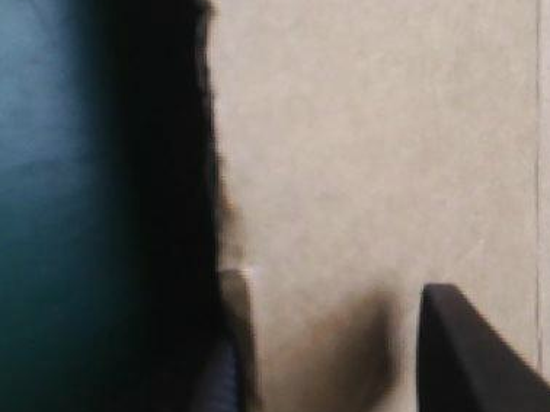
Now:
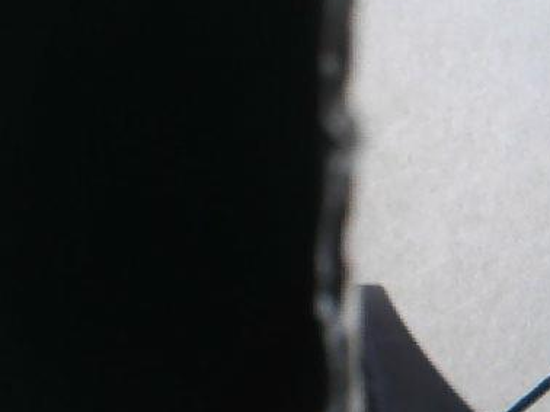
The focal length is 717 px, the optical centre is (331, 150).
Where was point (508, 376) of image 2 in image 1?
out of view
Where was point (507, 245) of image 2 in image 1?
out of view
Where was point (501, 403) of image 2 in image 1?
out of view
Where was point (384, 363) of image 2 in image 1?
on the gripper
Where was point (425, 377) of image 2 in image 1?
on the gripper
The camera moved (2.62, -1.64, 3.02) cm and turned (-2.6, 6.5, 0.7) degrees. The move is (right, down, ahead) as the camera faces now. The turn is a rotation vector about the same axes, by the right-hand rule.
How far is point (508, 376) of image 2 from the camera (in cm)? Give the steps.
Same point in image 1: out of view, so can't triangulate
Estimated depth ~ 20.7 cm
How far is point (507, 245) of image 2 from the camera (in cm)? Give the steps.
Same point in image 1: out of view, so can't triangulate
Estimated depth ~ 19.5 cm
